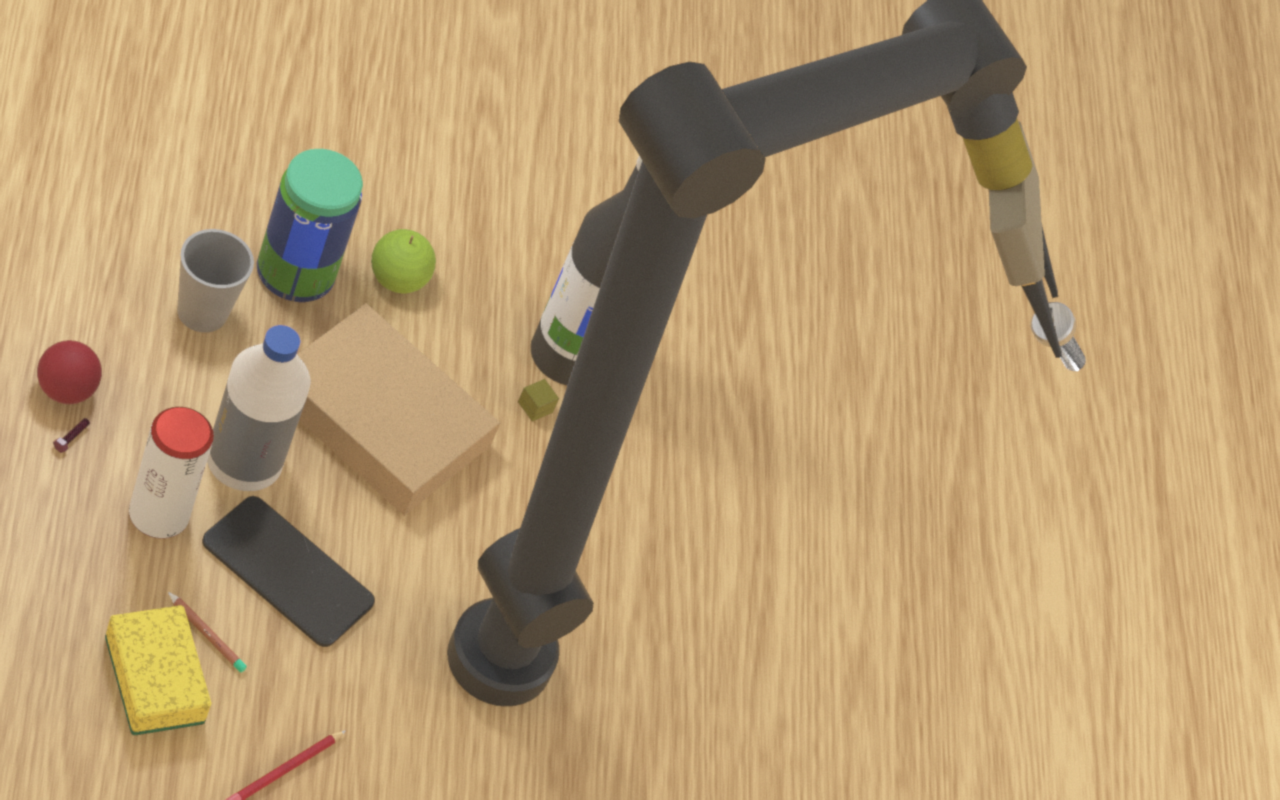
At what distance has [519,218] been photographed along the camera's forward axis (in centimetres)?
295.1

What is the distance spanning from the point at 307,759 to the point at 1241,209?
126.8 cm

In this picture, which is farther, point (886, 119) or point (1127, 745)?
point (886, 119)

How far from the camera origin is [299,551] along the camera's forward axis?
104.36 inches

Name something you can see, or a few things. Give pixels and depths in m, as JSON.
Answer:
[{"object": "bolt", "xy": [70, 436], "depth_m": 2.651}, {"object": "can", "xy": [171, 472], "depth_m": 2.542}]

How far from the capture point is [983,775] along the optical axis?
272.9 centimetres

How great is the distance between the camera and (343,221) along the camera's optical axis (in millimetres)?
2725

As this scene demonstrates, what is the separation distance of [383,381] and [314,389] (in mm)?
66

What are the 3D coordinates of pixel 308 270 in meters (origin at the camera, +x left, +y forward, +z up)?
(0.304, 2.771, 0.119)

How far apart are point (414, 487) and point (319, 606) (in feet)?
0.47

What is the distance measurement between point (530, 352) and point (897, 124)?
1.784 ft

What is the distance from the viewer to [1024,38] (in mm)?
3300

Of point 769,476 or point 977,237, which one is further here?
point 977,237

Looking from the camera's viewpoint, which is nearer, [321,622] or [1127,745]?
[321,622]

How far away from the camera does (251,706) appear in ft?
8.39

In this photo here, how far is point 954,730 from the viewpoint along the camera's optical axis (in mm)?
2748

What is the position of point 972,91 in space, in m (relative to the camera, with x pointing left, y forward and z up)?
(-0.267, 2.422, 0.247)

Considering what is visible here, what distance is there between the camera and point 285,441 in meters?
2.64
